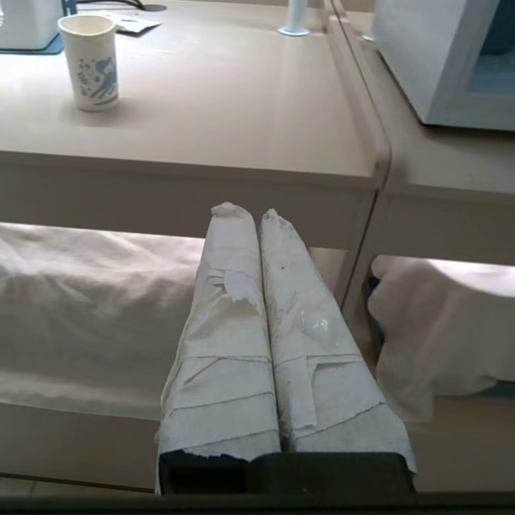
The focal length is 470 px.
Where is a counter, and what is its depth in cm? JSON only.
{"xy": [215, 129], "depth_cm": 52.7}
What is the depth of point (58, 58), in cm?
68.9
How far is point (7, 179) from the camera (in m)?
0.500
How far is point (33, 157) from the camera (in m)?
0.478
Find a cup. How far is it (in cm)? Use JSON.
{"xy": [89, 63], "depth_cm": 50.8}
